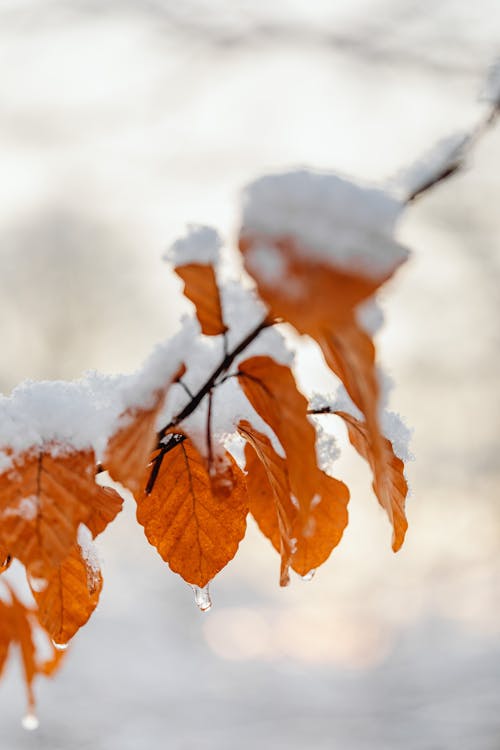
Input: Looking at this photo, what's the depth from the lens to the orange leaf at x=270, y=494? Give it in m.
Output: 0.490 metres.
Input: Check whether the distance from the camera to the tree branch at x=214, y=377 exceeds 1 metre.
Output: No.
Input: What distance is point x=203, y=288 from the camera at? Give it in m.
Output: 0.400 metres.
